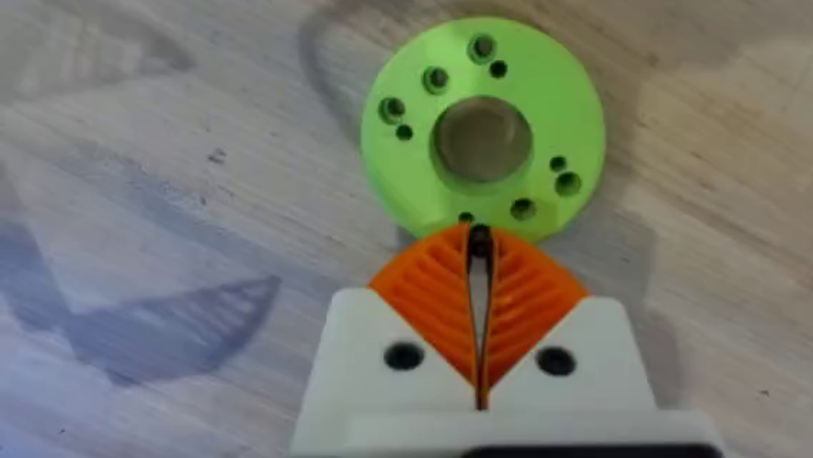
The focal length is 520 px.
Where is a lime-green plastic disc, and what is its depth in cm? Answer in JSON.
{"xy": [481, 63], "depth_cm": 19.4}
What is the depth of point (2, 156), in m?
0.22
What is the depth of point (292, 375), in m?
0.25
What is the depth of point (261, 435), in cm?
26.8
